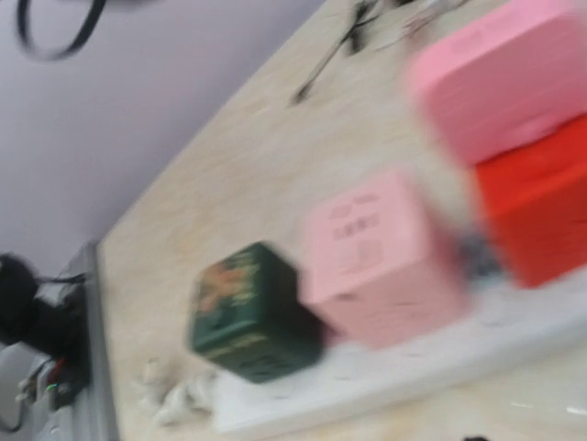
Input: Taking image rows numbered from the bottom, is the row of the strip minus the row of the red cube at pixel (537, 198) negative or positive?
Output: negative
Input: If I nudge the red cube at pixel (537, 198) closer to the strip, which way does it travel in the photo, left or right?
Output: left
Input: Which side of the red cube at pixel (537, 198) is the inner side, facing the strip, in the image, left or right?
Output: left
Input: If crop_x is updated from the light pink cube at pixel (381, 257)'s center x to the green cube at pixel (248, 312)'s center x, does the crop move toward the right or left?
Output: left
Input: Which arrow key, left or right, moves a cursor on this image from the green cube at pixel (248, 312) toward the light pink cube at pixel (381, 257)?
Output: right
